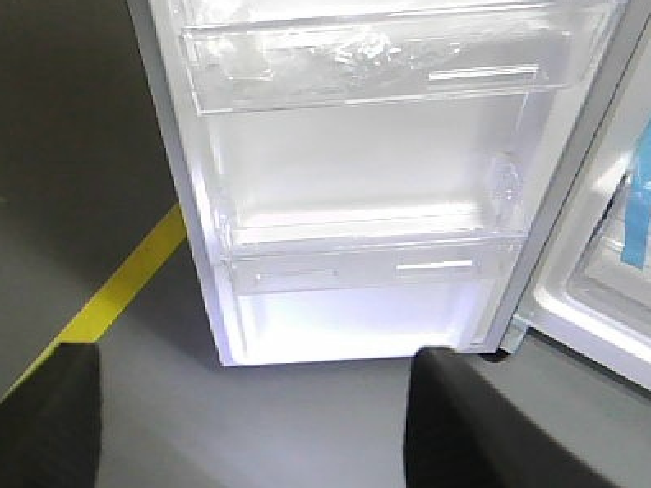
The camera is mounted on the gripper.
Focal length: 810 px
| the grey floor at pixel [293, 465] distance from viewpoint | 113 centimetres |
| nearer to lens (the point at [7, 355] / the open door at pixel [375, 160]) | The open door at pixel [375, 160] |
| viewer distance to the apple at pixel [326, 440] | Not found |
